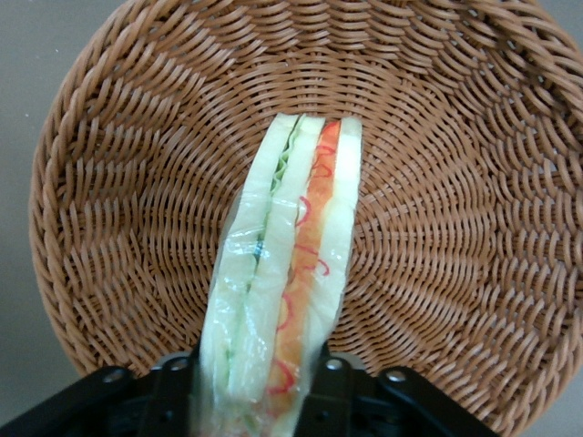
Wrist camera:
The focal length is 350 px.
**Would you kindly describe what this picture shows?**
A black gripper holds a sandwich with green and orange fillings in clear wrapping over a round brown wicker basket on a grey surface.

**How far is the sandwich @ <283, 274> from where the picture was taken? Answer in cm. Answer in JSON.**
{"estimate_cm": 14.2}

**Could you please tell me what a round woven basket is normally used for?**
It is normally used for holding, carrying or serving items such as food.

**Are the camera and the spot at pixel <246, 33> more than 44 centimetres apart? Answer in JSON.**
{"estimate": false}

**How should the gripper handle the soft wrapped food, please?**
Please hold it gently with light, even pressure so that it isn't squashed and its wrapping doesn't tear.

**The basket @ <455, 228> — depth? Answer in cm. Answer in JSON.**
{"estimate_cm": 20.8}

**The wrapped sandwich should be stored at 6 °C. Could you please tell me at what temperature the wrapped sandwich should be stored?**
At 6 °C.

